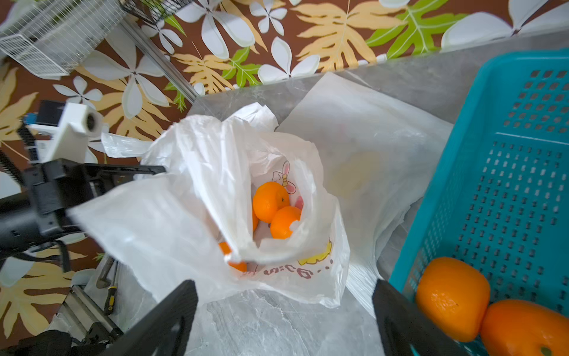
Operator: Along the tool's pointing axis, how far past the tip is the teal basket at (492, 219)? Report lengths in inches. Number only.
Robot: 6.0
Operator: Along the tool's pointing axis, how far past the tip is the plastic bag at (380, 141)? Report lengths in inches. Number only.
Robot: 11.6
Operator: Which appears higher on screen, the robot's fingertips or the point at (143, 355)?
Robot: the robot's fingertips
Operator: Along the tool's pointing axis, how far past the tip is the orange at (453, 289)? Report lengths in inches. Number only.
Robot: 2.8
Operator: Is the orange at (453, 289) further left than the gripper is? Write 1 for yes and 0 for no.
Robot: 0
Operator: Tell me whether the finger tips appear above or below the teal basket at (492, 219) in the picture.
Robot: below
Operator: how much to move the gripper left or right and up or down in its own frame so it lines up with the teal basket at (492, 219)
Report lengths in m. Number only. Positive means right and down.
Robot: (0.277, 0.077)
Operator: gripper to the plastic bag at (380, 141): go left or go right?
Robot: right
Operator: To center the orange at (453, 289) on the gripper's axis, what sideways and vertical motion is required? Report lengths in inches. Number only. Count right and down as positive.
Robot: (6.7, 3.8)
